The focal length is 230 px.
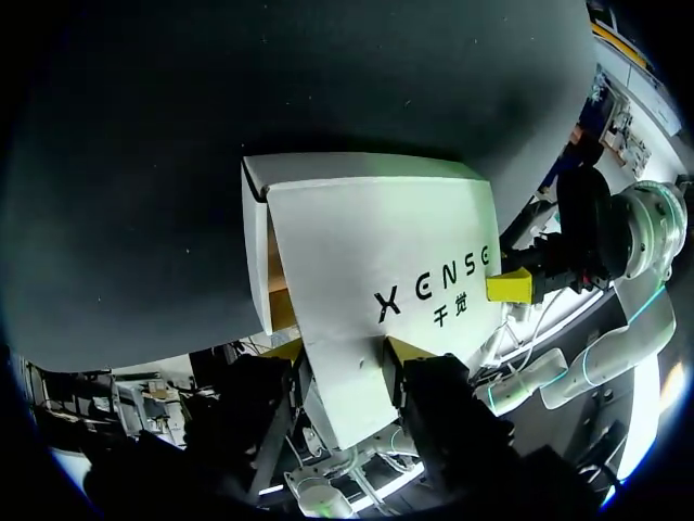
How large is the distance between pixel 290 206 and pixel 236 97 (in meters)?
0.063

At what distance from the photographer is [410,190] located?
0.357 feet

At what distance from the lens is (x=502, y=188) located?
12.35 inches

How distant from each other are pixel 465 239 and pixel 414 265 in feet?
0.193

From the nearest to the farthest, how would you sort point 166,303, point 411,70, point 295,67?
1. point 295,67
2. point 411,70
3. point 166,303

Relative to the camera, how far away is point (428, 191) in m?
0.117

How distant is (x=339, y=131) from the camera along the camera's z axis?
4.74 inches

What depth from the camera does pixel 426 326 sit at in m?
0.122

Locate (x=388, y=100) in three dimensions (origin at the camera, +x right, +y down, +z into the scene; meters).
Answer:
(0.024, -0.094, 0.115)

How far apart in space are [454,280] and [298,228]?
0.107m

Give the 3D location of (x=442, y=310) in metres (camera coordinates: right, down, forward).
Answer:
(0.058, 0.035, 0.131)

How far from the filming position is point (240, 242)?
148mm

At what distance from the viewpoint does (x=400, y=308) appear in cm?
10.8

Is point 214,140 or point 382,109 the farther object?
point 382,109

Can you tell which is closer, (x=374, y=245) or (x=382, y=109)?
(x=374, y=245)

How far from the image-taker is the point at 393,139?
143 mm

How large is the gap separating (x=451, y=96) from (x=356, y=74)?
0.084 m

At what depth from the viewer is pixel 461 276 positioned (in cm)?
14.2

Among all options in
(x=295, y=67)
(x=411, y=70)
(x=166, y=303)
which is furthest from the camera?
(x=166, y=303)

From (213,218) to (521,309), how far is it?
1.576 m

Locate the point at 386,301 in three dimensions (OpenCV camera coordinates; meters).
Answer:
(0.017, 0.021, 0.102)

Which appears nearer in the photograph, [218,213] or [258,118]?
[258,118]

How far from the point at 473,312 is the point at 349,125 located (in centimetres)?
16.2
